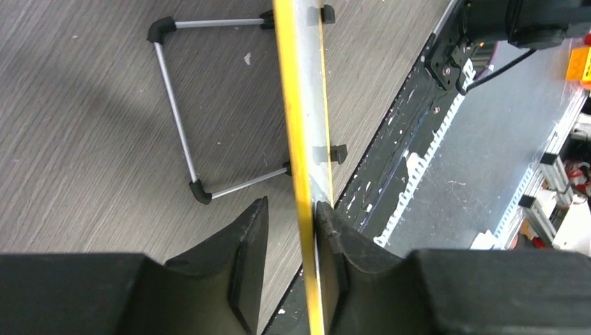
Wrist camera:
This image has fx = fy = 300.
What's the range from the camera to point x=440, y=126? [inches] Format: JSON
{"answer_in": 18.0}
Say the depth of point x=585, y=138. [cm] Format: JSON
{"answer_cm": 291.8}
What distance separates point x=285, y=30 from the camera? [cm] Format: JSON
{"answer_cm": 9.7}
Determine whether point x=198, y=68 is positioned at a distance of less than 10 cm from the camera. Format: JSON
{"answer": false}
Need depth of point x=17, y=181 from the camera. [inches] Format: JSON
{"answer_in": 8.4}
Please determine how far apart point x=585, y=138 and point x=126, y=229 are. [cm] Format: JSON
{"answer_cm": 401.7}
